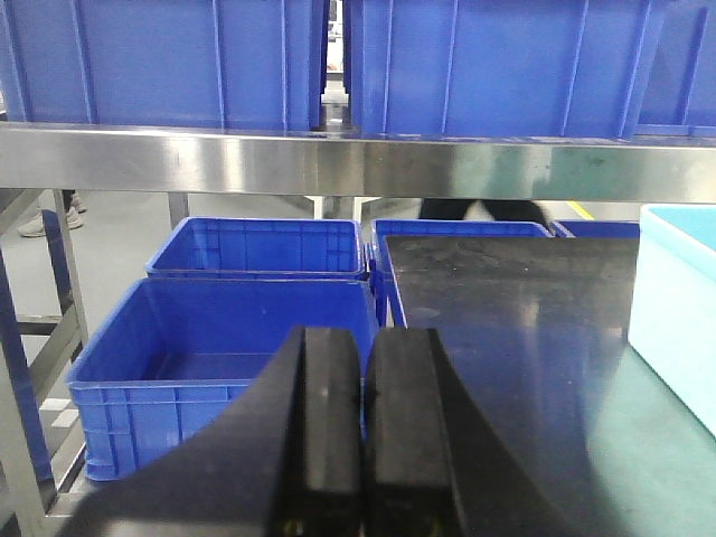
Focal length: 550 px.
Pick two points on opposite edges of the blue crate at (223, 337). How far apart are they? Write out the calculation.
Physical size ~ 46.2 cm
Edges: (76, 403), (350, 282)
Size in the image = sqrt((350 - 76)**2 + (403 - 282)**2) = 300 px
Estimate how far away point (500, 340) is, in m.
0.414
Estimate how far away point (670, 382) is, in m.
0.356
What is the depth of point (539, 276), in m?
0.519
